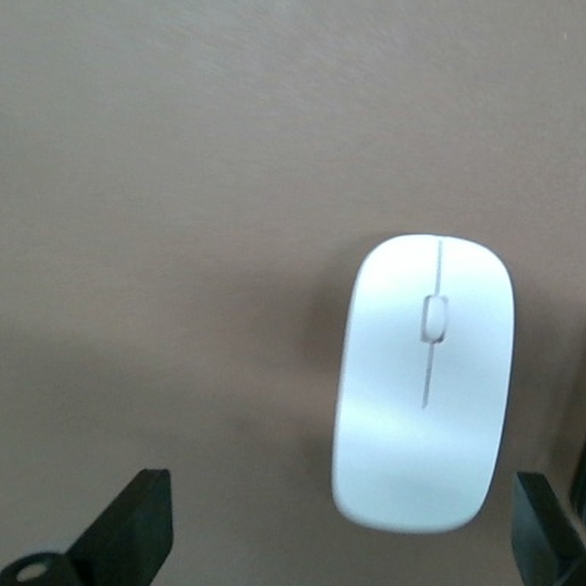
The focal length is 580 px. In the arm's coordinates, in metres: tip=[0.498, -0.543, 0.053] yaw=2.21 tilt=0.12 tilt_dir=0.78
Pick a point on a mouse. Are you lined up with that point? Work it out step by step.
Mouse: at (429, 326)
Going straight down, the gripper lands at: (349, 412)
Gap right in the image: about 0.029 m
Gap up in the image: about 0.031 m
Image right, in the arm's axes = (cos(yaw), sin(yaw)) = (cos(2.21), sin(2.21)) = (-0.597, 0.803)
Image up, in the arm's axes = (-sin(yaw), cos(yaw)) = (-0.803, -0.597)
Move = gap right * image right + gap up * image up = 0.029 * (-0.597, 0.803) + 0.031 * (-0.803, -0.597) = (-0.042, 0.005) m
Goal = tip + move = (0.498, -0.543) + (-0.042, 0.005) = (0.456, -0.538) m
Distance to move = sqrt((-0.042)^2 + 0.005^2) = 0.042 m
Lined up (within 0.02 m)? 0.042 >= 0.02, so no
